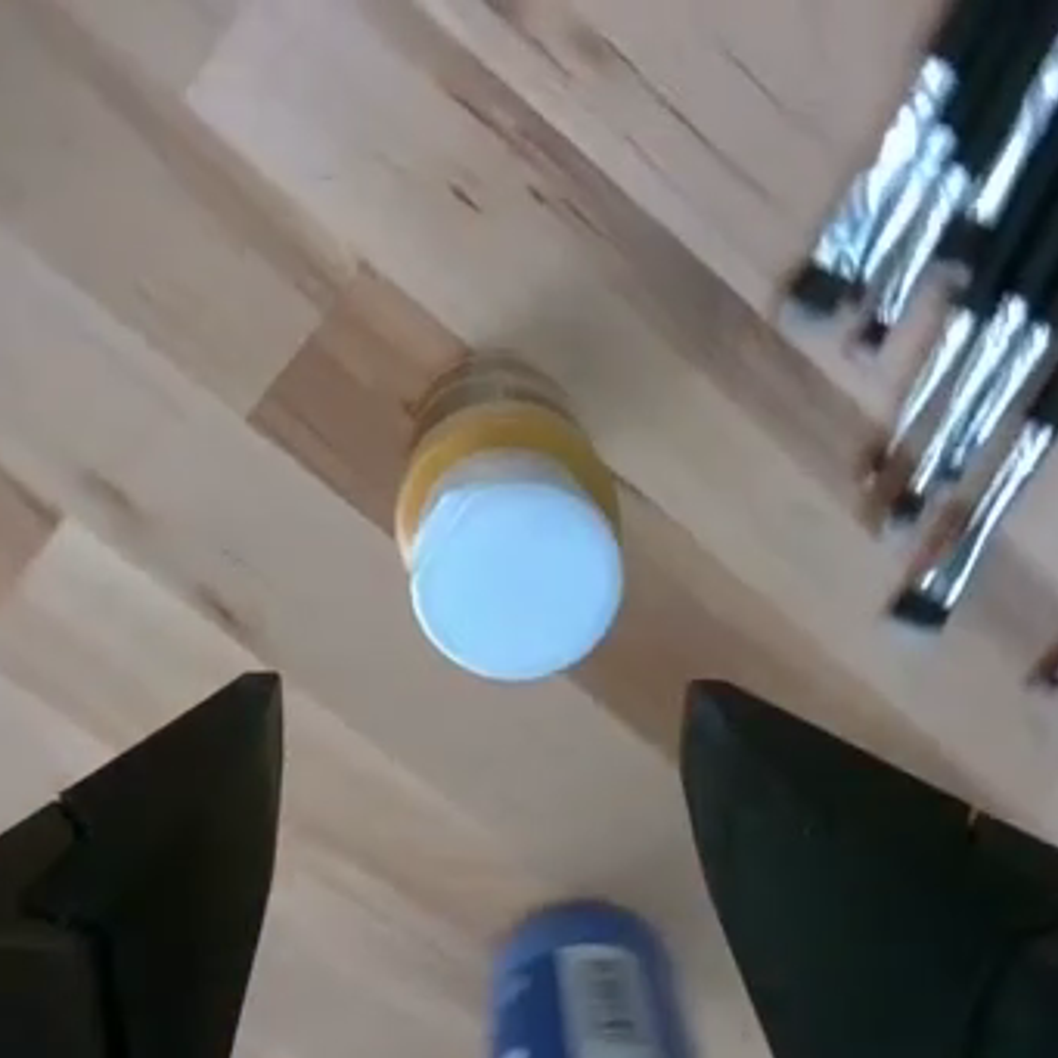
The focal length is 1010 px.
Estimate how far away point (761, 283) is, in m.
0.21
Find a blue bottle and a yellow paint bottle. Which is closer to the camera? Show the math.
Blue bottle: at (591, 1044), depth: about 21.3 cm
Yellow paint bottle: at (507, 516), depth: about 12.9 cm
Compare the depths: 12.9 < 21.3
Answer: yellow paint bottle
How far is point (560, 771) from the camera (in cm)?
24.7
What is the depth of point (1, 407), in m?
0.23
